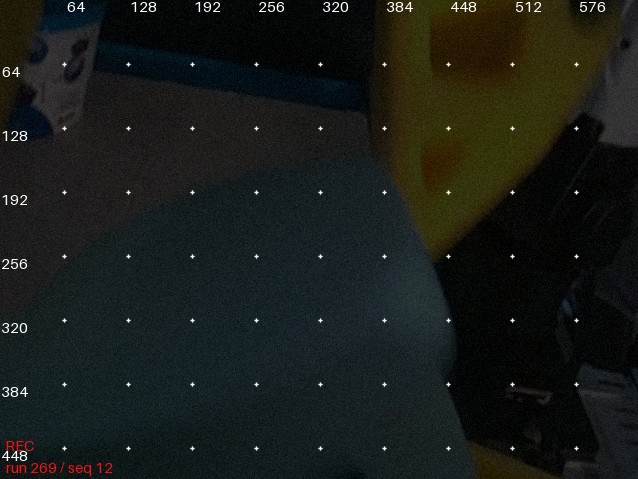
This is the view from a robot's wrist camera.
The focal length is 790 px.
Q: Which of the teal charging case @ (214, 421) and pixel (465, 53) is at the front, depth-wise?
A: the teal charging case @ (214, 421)
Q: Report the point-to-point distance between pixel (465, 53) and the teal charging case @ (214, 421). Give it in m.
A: about 0.061 m
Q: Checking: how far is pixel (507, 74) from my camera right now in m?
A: about 0.091 m
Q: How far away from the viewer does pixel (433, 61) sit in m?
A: about 0.098 m
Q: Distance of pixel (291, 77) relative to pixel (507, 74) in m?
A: about 0.645 m
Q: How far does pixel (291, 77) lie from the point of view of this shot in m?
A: about 0.721 m
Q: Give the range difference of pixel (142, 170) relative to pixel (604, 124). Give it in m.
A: about 0.167 m
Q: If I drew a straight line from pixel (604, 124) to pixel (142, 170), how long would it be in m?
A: about 0.303 m
